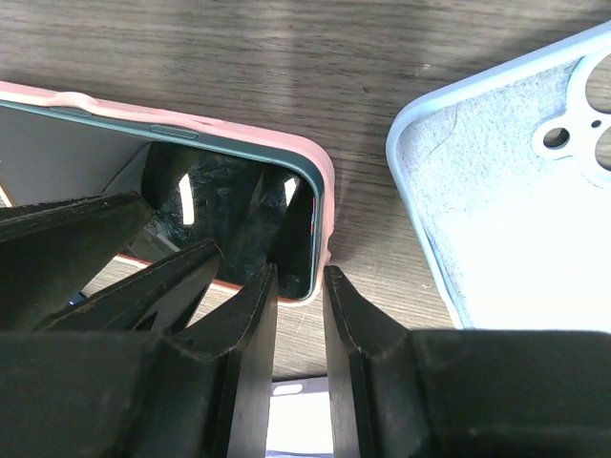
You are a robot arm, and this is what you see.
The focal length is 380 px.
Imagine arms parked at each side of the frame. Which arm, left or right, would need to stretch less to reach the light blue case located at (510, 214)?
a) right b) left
a) right

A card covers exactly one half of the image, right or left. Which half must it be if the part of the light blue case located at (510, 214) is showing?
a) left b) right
a) left

